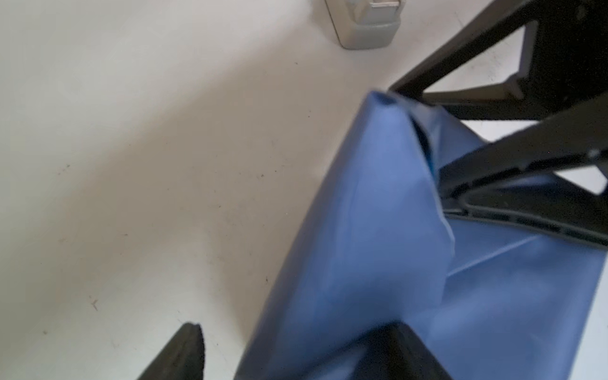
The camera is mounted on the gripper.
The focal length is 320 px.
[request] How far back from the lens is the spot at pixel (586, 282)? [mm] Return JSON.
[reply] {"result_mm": 113}
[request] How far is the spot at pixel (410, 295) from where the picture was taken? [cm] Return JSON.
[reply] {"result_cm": 9.7}
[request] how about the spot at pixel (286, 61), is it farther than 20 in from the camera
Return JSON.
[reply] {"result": false}
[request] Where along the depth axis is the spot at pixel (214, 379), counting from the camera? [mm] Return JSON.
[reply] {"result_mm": 207}
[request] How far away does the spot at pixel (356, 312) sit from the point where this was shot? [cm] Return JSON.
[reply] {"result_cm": 9.3}
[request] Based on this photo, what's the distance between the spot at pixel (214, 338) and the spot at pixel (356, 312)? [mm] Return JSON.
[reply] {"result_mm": 150}
